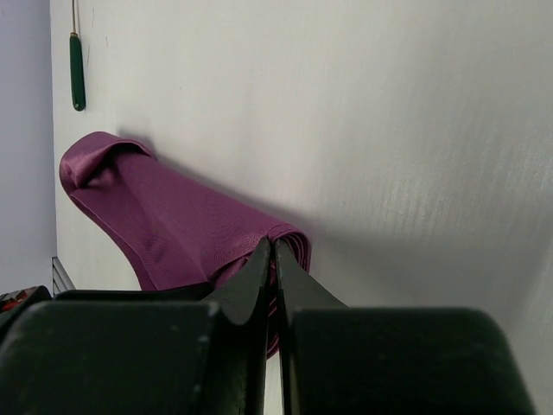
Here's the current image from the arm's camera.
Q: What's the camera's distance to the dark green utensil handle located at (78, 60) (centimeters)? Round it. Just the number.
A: 37
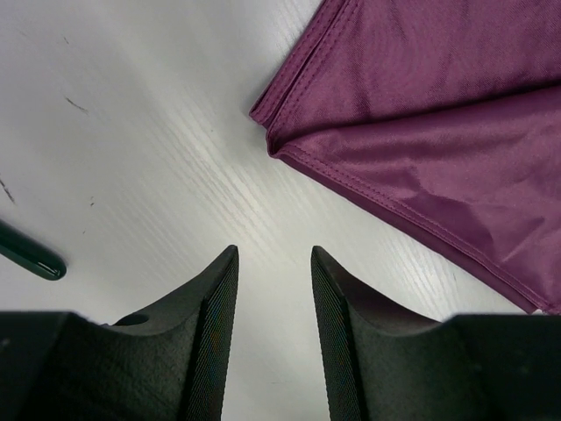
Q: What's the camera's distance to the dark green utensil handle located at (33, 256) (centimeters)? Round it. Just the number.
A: 20
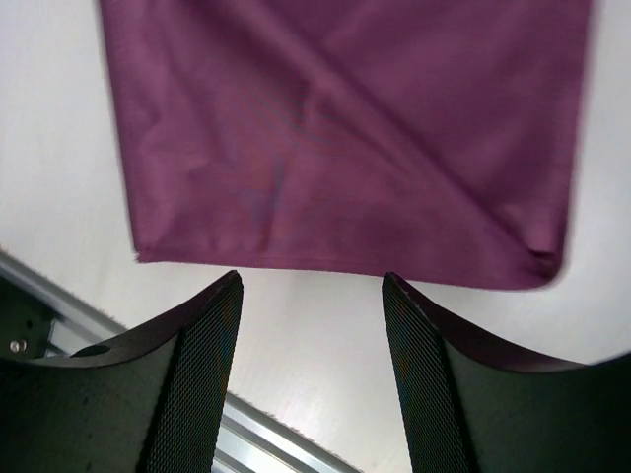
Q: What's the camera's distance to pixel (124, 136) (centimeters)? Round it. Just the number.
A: 23
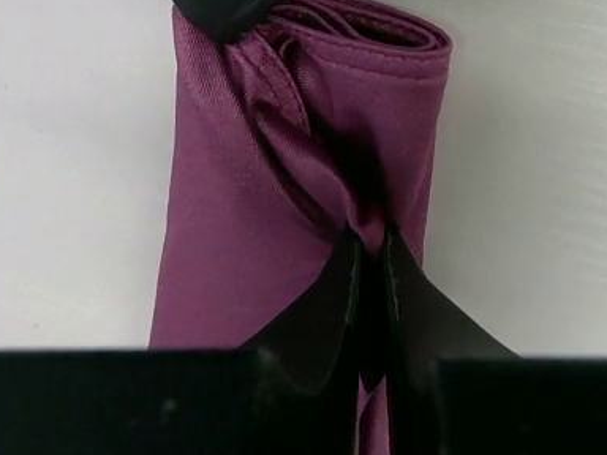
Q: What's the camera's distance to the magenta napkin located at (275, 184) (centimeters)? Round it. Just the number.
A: 15
